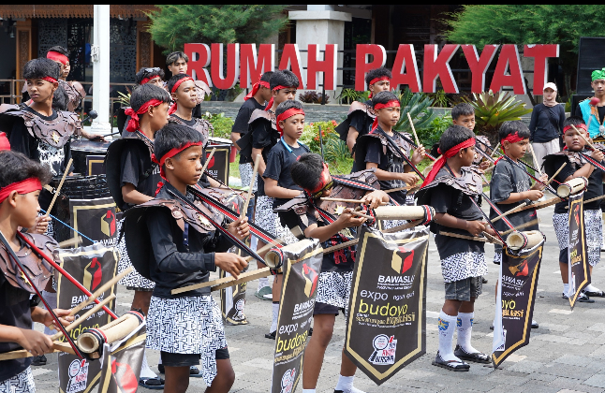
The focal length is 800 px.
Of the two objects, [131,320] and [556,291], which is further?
[556,291]

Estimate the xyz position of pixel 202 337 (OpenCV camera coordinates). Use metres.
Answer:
(-0.51, 0.72, 4.06)

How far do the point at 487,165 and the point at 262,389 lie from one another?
4.29 m

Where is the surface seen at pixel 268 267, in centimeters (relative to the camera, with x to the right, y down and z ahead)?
(-17, 35, 399)

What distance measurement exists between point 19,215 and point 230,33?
20149mm

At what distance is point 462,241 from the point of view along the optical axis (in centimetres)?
575

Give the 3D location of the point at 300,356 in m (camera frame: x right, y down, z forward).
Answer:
(-0.01, 0.87, 4.30)

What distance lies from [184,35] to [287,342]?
799 inches

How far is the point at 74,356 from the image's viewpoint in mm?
4676

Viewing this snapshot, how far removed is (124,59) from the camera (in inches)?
1025

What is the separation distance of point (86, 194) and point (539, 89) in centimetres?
1427

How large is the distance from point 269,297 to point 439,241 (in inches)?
92.3

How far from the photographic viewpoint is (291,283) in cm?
406

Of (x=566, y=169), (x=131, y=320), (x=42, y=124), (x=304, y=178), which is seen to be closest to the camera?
(x=131, y=320)

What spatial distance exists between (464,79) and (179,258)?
2020 centimetres

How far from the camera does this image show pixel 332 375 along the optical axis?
5.62m

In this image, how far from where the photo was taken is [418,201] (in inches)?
229

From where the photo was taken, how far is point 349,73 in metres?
23.7

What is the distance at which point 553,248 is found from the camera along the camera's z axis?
1070cm

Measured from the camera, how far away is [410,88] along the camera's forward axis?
19.1 meters

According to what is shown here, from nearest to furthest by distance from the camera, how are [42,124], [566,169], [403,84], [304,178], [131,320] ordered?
[131,320]
[304,178]
[42,124]
[566,169]
[403,84]

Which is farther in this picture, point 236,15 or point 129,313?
point 236,15

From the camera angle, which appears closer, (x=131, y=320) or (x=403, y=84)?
(x=131, y=320)
